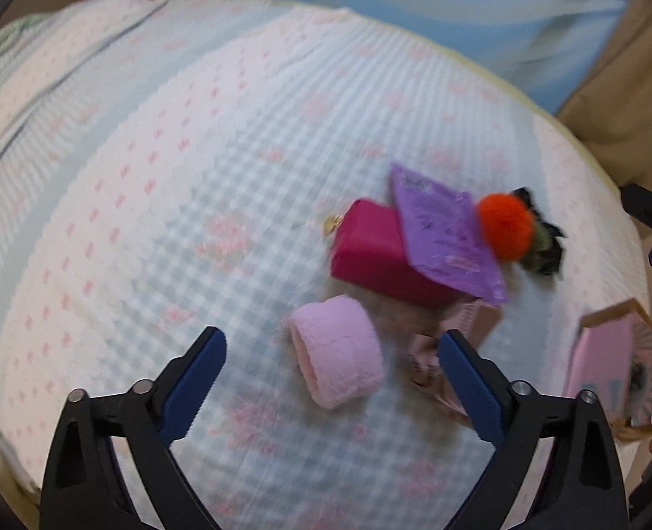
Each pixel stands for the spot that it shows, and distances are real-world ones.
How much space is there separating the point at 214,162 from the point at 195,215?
0.063 metres

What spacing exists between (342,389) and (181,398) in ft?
0.385

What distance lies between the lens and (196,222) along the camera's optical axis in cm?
22.6

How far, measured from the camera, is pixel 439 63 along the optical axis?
1.307ft

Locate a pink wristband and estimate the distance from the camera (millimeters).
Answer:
[338, 352], 173 millimeters

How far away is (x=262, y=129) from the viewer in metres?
0.273

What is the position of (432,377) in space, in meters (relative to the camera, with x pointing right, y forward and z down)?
(0.079, 0.182, 0.085)

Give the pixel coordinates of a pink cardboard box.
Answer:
(617, 366)

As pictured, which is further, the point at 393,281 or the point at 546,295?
the point at 546,295

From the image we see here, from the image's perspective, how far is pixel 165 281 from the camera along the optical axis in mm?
204

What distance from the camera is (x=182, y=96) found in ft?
0.913

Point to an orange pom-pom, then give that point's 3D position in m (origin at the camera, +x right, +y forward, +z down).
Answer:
(506, 228), at (0.178, 0.225, -0.035)

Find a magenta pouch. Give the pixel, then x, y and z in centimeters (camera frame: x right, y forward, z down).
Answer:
(378,255), at (3.8, 19.7, -0.7)

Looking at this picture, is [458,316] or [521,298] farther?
[521,298]

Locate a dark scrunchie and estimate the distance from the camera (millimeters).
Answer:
(546, 246), 219 millimeters

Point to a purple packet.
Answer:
(444, 237)

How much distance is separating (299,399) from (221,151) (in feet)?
0.813

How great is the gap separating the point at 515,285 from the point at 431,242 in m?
0.148

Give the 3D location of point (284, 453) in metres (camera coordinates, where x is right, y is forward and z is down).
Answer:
(-0.033, 0.173, 0.146)

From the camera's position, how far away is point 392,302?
0.230 m

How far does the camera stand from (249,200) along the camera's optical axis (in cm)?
24.1

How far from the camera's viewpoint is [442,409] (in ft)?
0.668

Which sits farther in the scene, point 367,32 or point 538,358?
point 367,32
